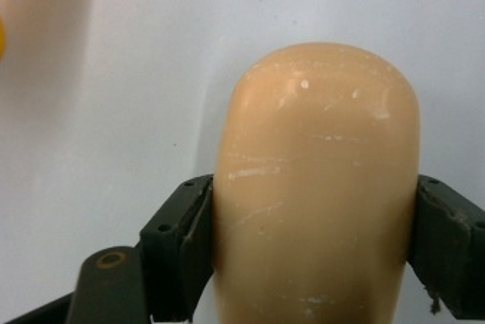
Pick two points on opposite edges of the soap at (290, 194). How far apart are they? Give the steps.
True span ≈ 5.5 cm
Edges: (213, 194), (415, 194)
Span in pixels = 415 − 213 = 202 px
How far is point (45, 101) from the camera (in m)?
0.11
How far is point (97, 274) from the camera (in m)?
0.06
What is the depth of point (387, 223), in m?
0.08
